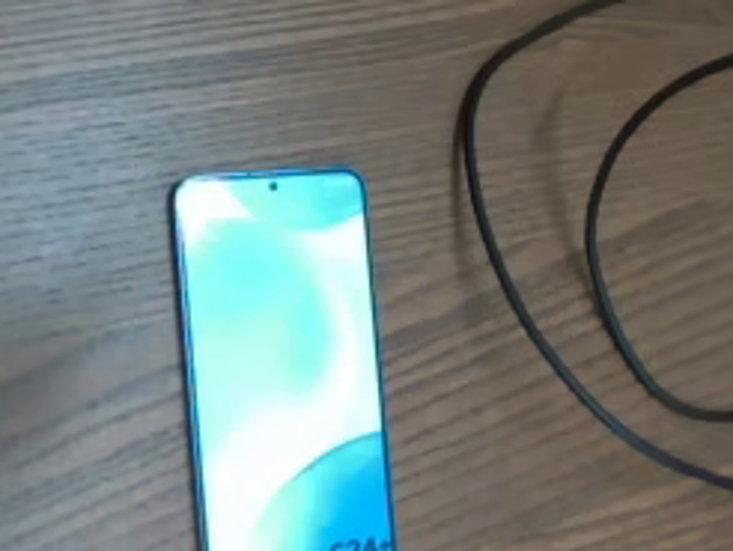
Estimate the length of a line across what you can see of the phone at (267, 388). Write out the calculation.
True span ≈ 7.4 cm
Endpoints: (190, 395), (380, 380)
Span in pixels = √((380 − 190)² + (395 − 380)²) = 191 px
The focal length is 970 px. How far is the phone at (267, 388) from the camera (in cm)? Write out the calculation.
Distance from the camera = focal length × true span / span in pixels = 970 × 7.4 / 191 = 37.6 cm
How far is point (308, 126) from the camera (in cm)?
37.7
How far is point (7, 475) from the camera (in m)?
0.33
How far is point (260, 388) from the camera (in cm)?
35.5
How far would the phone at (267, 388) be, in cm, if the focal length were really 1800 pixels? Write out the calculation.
Distance from the camera = focal length × true span / span in pixels = 1800 × 7.4 / 191 = 69.7 cm
